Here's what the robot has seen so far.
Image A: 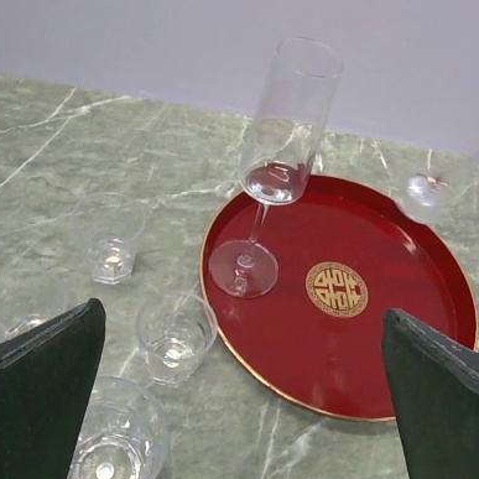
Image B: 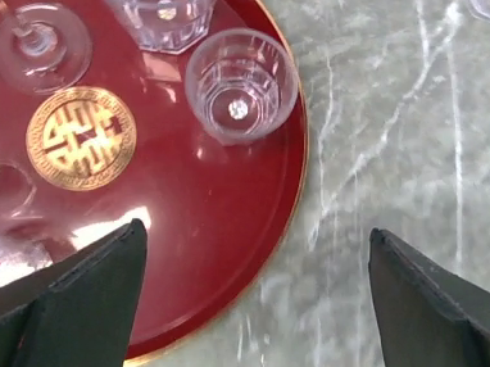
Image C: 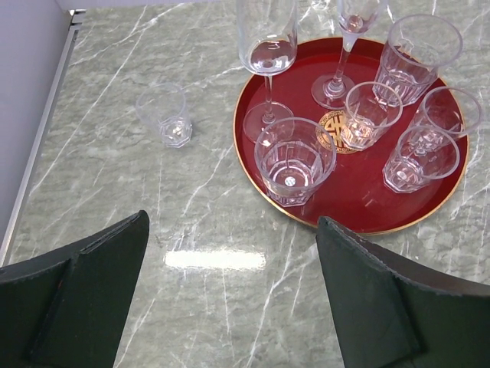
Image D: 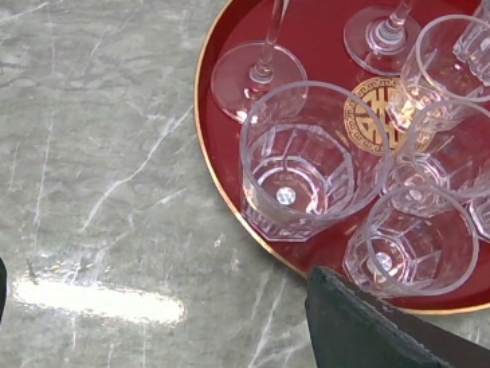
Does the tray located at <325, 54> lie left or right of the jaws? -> right
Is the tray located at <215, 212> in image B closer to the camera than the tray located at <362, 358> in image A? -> Yes.
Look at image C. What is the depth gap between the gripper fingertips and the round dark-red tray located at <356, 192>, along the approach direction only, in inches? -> 6.2
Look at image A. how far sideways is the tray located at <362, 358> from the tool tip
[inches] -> right 4.1
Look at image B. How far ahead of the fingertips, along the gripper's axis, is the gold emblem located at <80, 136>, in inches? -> 6.0
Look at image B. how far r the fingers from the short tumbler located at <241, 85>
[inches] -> 8.7
